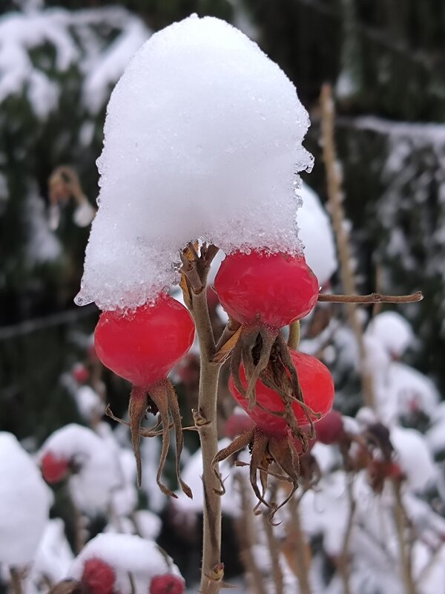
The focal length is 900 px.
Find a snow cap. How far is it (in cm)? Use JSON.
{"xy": [192, 160], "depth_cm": 19.0}
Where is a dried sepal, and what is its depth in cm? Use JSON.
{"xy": [163, 424], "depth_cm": 20.0}
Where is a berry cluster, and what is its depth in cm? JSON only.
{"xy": [252, 364], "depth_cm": 19.4}
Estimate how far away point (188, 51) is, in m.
0.199
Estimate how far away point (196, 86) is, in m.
0.195
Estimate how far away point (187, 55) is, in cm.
19.8
